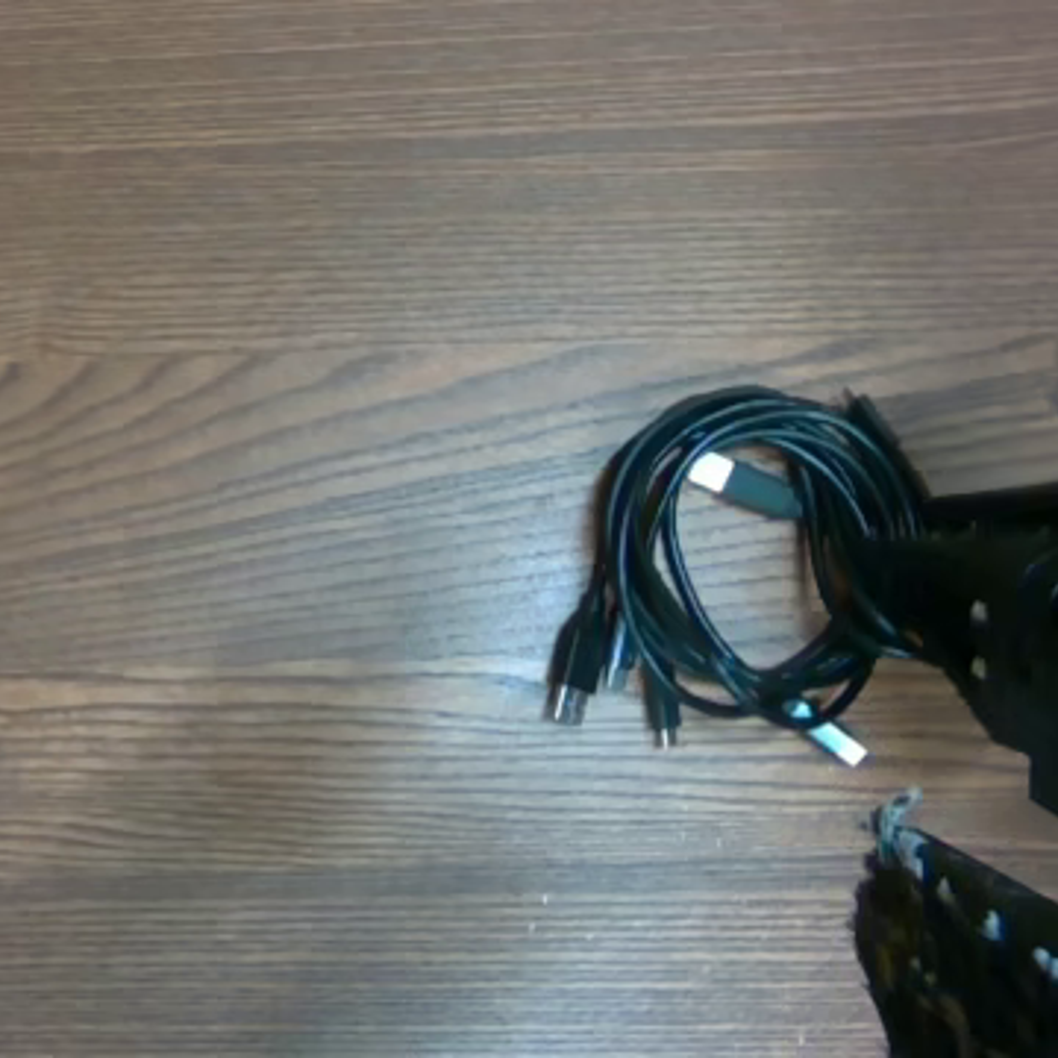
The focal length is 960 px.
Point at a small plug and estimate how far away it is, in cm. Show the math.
Position in the image: (577, 659)
Edges: (564, 721), (596, 593)
Size in pixels = sqrt((596 - 564)^2 + (721 - 593)^2) = 132 px
True size ≈ 4.8 cm
Depth = focal length * true size / size in pixels = 960 * 4.8 / 132 = 34.9 cm
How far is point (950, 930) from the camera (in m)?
0.081
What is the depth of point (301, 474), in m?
0.363
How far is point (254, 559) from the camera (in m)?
0.357
